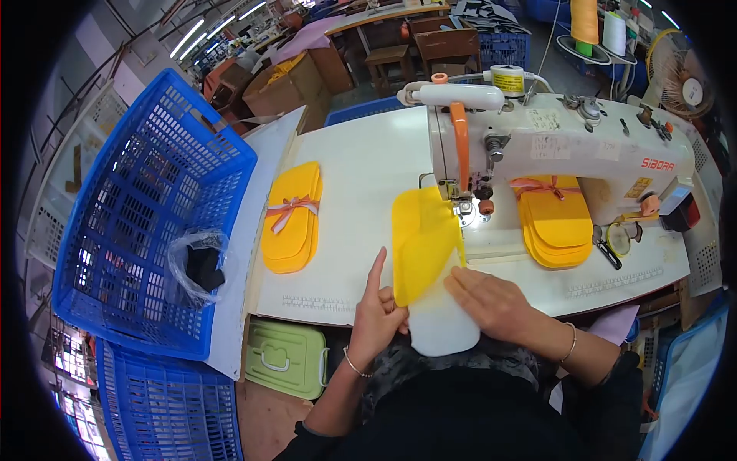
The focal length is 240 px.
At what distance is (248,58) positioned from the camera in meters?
2.01

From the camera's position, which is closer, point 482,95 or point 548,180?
point 482,95

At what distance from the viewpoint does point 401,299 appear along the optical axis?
32.6 cm

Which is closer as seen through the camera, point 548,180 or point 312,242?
point 548,180

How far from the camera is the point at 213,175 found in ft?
2.44

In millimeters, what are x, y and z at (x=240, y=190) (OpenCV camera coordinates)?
(-434, -131, 648)

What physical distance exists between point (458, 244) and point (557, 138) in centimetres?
22.9

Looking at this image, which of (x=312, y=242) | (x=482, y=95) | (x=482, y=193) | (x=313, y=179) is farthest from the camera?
(x=313, y=179)

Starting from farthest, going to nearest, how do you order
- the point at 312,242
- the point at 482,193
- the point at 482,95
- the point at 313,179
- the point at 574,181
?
the point at 313,179, the point at 312,242, the point at 574,181, the point at 482,193, the point at 482,95

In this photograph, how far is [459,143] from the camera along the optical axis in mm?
184

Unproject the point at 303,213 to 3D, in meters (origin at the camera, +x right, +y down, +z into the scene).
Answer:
(-0.152, -0.039, 0.468)

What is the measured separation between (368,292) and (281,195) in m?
0.33

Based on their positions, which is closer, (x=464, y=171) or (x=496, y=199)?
(x=464, y=171)

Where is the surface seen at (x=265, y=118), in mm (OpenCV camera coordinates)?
(-425, -429, 749)

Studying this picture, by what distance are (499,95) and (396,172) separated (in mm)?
400

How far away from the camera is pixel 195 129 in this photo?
53.7 cm

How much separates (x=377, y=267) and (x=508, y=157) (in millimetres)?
225

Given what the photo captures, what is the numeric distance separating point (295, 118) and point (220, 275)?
1.844 ft

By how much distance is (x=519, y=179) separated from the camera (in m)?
0.33

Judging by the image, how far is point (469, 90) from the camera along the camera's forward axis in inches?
6.76

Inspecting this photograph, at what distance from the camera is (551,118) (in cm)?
17.3

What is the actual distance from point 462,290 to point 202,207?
2.961 feet

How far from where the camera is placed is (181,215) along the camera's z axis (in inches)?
28.70
